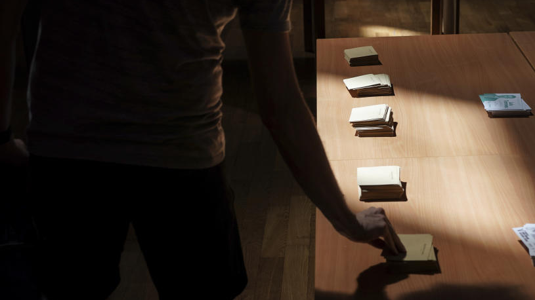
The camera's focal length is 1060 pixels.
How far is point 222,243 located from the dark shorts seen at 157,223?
0.13 metres.

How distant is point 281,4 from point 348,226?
0.51 metres.

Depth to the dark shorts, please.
1.97 metres.

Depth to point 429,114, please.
3.19 metres.

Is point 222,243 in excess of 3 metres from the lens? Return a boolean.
False

